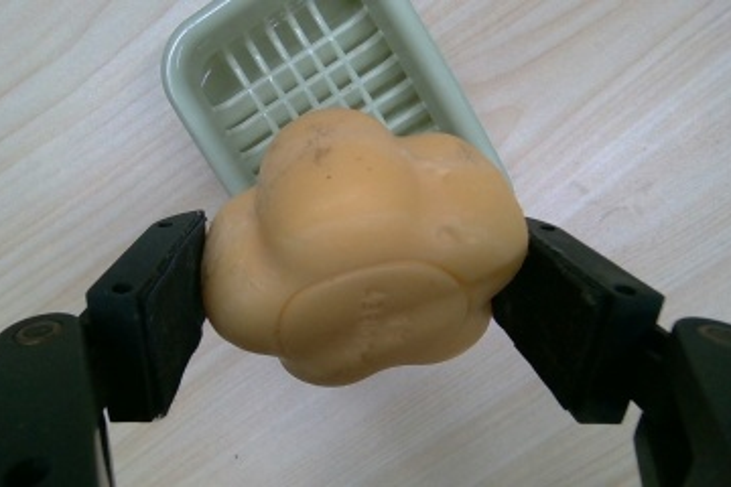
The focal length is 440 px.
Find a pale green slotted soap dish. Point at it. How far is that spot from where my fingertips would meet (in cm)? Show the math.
Where the fingertips would meet: at (360, 268), depth ≈ 11.2 cm
Pale green slotted soap dish: at (269, 59), depth ≈ 16.3 cm
Ahead = object depth − fingertip depth = 16.3 − 11.2 = 5.1 cm
Right of the fingertips ≈ -2.9 cm
Down from the fingertips ≈ -7.5 cm
Total distance = √(ahead² + right² + down²) = √(5.1² + (-2.9)² + (-7.5)²) = 9.5 cm
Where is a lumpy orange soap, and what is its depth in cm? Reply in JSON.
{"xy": [366, 248], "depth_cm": 7.3}
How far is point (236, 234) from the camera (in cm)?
8.4
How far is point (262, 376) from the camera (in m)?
0.20
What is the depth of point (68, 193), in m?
0.19
